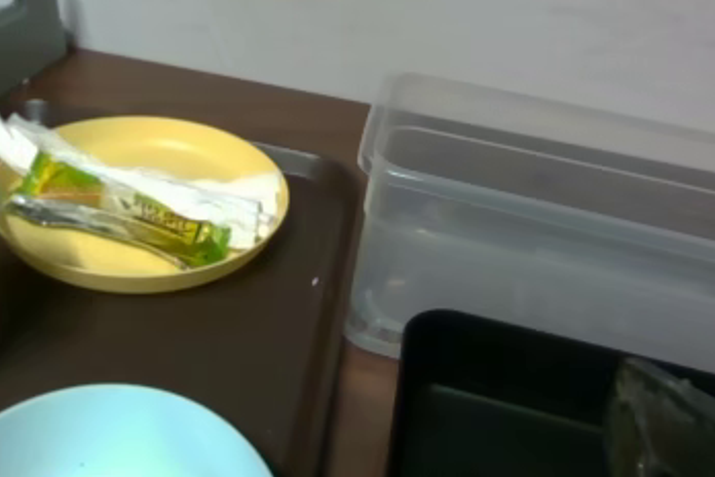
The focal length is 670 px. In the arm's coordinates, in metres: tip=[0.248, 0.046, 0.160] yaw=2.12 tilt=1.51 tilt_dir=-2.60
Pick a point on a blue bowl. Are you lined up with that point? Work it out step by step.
Blue bowl: at (93, 432)
Where the gripper would land if it went straight down: below the picture
Gap right in the picture: about -0.057 m
Gap up in the picture: about 0.104 m
Picture right, in the arm's axes = (cos(yaw), sin(yaw)) = (cos(2.12), sin(2.12)) = (-0.522, 0.853)
Picture up, in the arm's axes = (-sin(yaw), cos(yaw)) = (-0.853, -0.522)
Move = gap right * picture right + gap up * picture up = -0.057 * (-0.522, 0.853) + 0.104 * (-0.853, -0.522) = (-0.059, -0.103) m
Goal = tip + move = (0.248, 0.046) + (-0.059, -0.103) = (0.189, -0.057) m
Distance to move = sqrt((-0.059)^2 + (-0.103)^2) = 0.119 m
Lined up (within 0.02 m)? 0.119 >= 0.02, so no
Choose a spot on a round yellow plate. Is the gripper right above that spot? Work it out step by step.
Round yellow plate: at (171, 144)
Where the gripper would land if it went straight down: below the picture
Gap right in the picture: about -0.063 m
Gap up in the picture: about 0.375 m
Picture right, in the arm's axes = (cos(yaw), sin(yaw)) = (cos(2.12), sin(2.12)) = (-0.522, 0.853)
Picture up, in the arm's axes = (-sin(yaw), cos(yaw)) = (-0.853, -0.522)
Move = gap right * picture right + gap up * picture up = -0.063 * (-0.522, 0.853) + 0.375 * (-0.853, -0.522) = (-0.287, -0.249) m
Goal = tip + move = (0.248, 0.046) + (-0.287, -0.249) = (-0.039, -0.203) m
Distance to move = sqrt((-0.287)^2 + (-0.249)^2) = 0.380 m
Lined up (within 0.02 m)? 0.380 >= 0.02, so no
